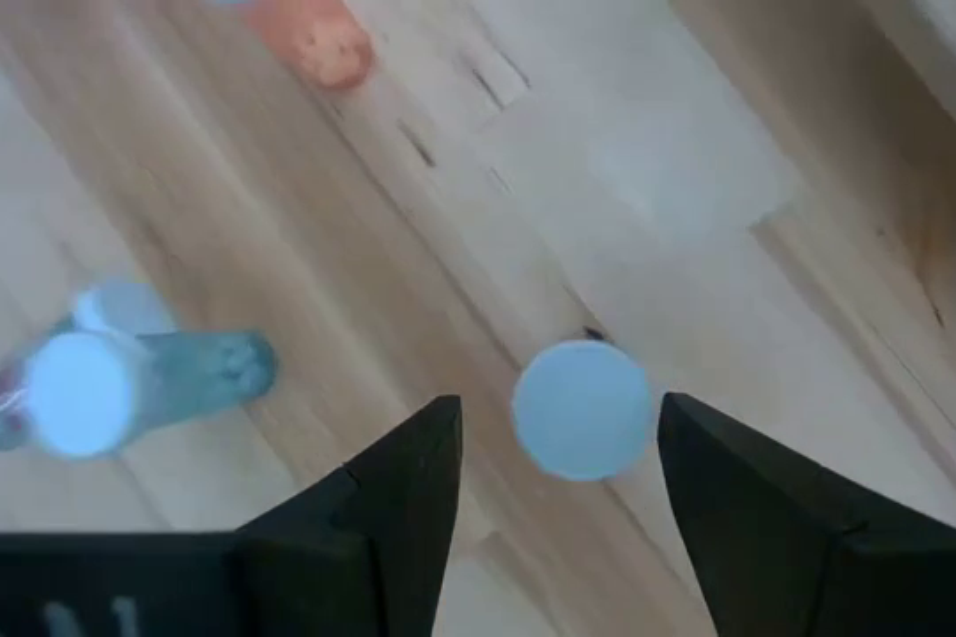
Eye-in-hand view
Q1. Give me the range from the camera to the white cap at pixel (84, 379).
A1. That's 0.118 m.

Q2. Find the true width of the white cap at pixel (84, 379).
A2. 0.025 m

